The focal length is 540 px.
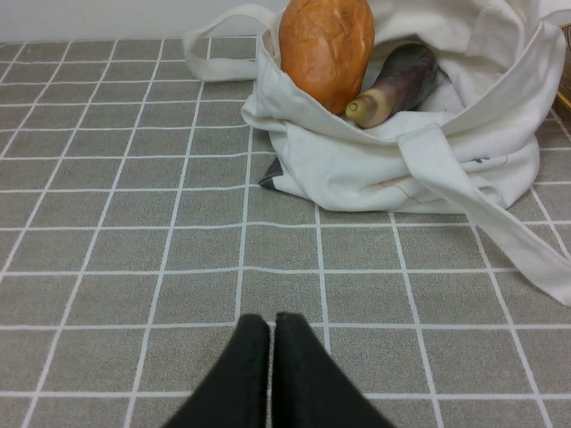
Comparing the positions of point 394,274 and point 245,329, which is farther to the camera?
point 394,274

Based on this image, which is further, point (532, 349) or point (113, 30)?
point (113, 30)

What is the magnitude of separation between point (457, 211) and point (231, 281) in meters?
0.153

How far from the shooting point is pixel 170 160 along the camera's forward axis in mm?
397

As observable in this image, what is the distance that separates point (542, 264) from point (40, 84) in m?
0.430

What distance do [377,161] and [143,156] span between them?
177 millimetres

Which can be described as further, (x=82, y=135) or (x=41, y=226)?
(x=82, y=135)

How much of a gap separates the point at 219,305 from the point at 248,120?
0.153 m

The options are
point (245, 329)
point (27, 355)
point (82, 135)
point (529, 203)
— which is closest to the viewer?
point (245, 329)

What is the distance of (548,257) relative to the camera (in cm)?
29.1

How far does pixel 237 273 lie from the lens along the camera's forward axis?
1.039 ft

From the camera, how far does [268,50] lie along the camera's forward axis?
0.371 metres

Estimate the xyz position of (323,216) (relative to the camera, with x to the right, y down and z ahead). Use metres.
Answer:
(0.025, 0.002, 0.353)

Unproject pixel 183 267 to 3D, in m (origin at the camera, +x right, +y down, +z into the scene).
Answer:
(-0.061, 0.032, 0.319)

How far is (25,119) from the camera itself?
1.437 feet

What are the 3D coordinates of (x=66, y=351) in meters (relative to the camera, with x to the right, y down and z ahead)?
(-0.114, 0.072, 0.276)

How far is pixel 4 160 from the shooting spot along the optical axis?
0.396 m

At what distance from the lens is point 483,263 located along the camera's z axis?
1.071ft

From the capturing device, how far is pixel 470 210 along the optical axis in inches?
11.56

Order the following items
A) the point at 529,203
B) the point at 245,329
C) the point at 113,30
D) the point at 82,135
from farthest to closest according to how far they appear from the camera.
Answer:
1. the point at 113,30
2. the point at 82,135
3. the point at 529,203
4. the point at 245,329

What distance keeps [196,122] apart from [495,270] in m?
0.250

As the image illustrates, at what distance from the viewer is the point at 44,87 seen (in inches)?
18.80

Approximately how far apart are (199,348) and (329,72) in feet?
0.631
